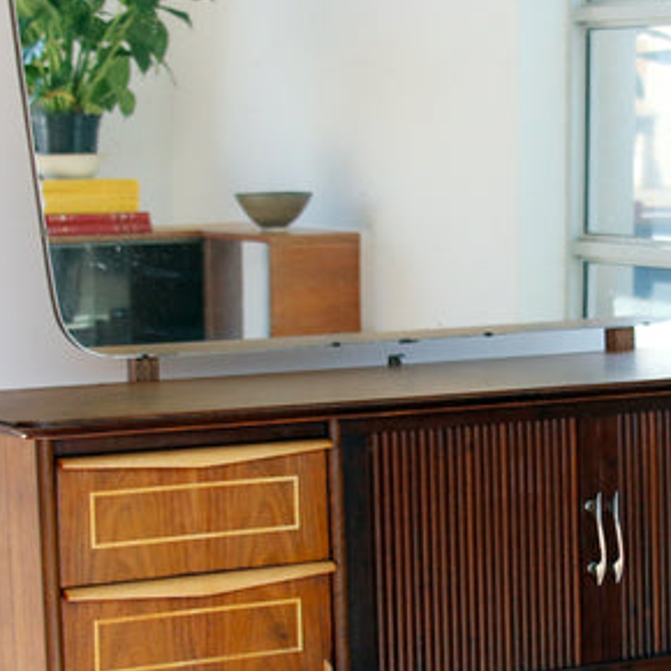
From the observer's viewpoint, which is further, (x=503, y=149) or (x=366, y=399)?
(x=503, y=149)

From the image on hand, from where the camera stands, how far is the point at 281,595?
2.22m

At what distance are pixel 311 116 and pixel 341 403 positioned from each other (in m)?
0.58

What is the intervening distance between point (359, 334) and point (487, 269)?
0.23 m

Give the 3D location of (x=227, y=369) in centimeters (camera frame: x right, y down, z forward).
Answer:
(-15, 5, 278)

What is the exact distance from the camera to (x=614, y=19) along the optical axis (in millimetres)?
2982

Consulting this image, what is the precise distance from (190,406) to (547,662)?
574 millimetres

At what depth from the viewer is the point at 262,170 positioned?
8.73 feet

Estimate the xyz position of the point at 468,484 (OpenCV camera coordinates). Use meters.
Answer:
(0.16, 0.18, 2.37)

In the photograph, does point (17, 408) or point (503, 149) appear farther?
point (503, 149)

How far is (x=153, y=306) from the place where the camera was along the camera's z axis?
2597 millimetres

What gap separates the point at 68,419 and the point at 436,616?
53 centimetres

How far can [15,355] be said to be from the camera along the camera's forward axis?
2.72 meters

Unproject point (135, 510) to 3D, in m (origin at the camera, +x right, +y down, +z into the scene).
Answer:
(-0.21, 0.19, 2.14)

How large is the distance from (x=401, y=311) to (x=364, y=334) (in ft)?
0.22

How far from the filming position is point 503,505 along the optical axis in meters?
2.39

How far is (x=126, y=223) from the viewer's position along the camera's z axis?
257 cm

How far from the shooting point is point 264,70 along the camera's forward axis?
8.76 ft

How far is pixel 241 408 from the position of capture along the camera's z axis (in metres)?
2.19

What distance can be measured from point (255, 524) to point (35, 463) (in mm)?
265
